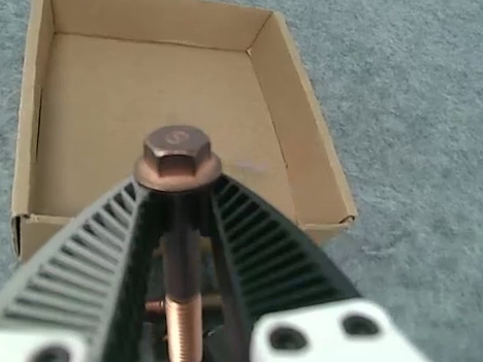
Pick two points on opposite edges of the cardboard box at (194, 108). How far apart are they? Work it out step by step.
True size ≈ 16.2 cm
Endpoints: (19, 119), (316, 102)
Size in the image = √((316 - 19)² + (119 - 102)²) = 297 px
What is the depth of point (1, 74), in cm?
27.4
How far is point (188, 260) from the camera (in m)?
0.117
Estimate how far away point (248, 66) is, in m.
0.335
